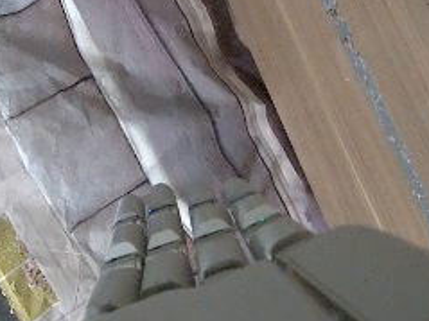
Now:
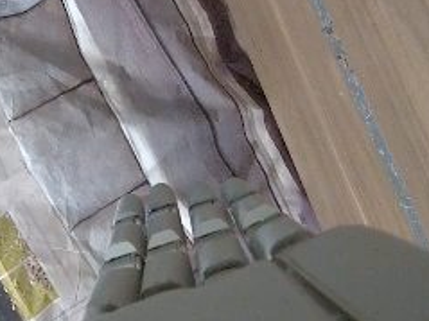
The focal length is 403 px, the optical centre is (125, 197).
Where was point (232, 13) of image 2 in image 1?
[232, 6]
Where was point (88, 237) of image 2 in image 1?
[88, 238]
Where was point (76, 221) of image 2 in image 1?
[75, 222]
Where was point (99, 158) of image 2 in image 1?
[98, 158]
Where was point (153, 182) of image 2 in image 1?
[153, 181]
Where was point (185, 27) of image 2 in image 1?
[185, 22]
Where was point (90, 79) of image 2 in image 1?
[88, 77]
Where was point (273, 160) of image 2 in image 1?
[276, 156]
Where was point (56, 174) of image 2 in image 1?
[54, 175]
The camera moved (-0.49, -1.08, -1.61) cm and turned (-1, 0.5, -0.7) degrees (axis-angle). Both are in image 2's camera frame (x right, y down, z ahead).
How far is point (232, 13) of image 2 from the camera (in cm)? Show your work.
Same point in image 1: (232, 6)
Lens distortion: small, but non-square pixels can throw off triangulation
Depth ≈ 59.1 cm
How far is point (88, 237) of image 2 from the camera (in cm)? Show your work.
Same point in image 1: (88, 238)
Lens distortion: small
With the camera's turn undone = (88, 238) rotated by (1, -0.5, 0.7) degrees = (84, 230)
Parallax in y = 230 - 237 = -7 px, too small to triangulate
Depth ≈ 64.2 cm
